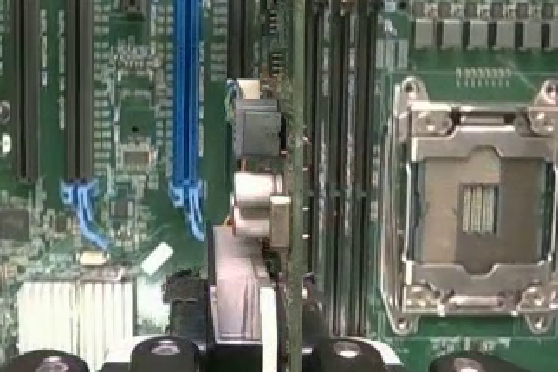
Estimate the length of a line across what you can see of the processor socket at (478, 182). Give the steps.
Actual size ~ 8.3 cm
Edge pixels: (476, 313), (480, 104)
Size in the image = sqrt((480 - 476)**2 + (313 - 104)**2) = 209 px
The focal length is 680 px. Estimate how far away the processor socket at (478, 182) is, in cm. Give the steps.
Distance = focal length * actual size / size in the image = 680 * 8.3 / 209 = 27.0 cm
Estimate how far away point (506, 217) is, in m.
0.266
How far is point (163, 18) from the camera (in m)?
0.260
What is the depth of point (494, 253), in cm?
26.7
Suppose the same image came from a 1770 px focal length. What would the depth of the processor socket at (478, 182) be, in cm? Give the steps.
Distance = focal length * actual size / size in the image = 1770 * 8.3 / 209 = 70.3 cm
